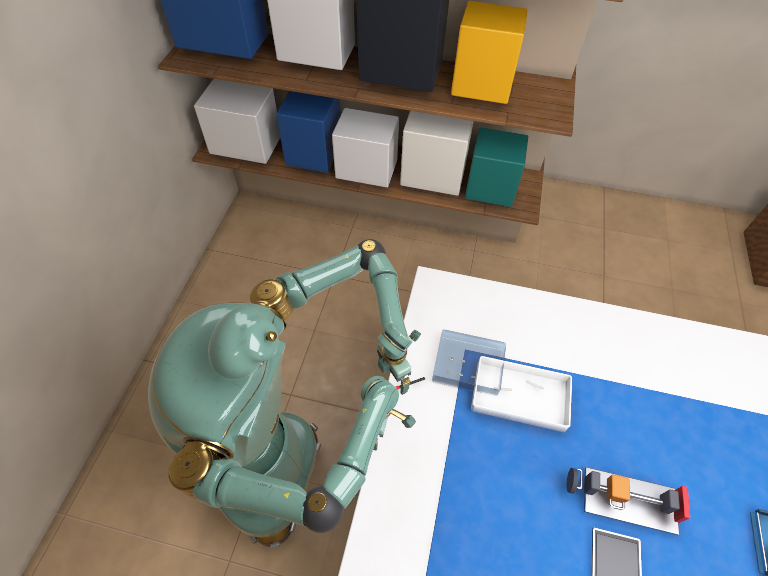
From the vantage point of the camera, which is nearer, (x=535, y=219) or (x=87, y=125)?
(x=87, y=125)

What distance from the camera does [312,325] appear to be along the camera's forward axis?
8.851 feet

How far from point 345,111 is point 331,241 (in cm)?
83.6

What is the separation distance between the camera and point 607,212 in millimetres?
3183

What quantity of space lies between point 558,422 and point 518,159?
1118mm

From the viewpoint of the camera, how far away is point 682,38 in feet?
8.230

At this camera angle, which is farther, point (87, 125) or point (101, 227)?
point (101, 227)

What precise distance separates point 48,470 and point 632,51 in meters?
3.220

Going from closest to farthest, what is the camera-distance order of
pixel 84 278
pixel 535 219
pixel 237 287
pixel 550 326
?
pixel 550 326
pixel 84 278
pixel 535 219
pixel 237 287

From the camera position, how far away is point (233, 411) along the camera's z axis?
1.216m

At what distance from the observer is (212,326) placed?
1295 mm

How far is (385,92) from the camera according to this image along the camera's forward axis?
210.4 cm

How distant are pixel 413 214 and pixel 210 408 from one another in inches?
80.96

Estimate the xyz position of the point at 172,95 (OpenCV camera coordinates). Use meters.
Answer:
(-0.951, -0.866, 2.368)

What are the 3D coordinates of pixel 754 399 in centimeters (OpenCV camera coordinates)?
(121.6, 36.6, 172.8)

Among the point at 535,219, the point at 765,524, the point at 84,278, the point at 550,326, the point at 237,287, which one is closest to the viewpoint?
the point at 765,524

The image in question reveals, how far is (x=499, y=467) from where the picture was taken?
158.3 centimetres

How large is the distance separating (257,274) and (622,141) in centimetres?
220.5

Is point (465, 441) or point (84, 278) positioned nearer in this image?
point (465, 441)

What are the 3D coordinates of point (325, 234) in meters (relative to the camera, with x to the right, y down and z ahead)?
(-0.339, -0.310, 3.049)

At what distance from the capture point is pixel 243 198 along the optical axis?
3203 millimetres

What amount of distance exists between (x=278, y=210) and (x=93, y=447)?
1.573 m

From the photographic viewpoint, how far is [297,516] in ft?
3.586
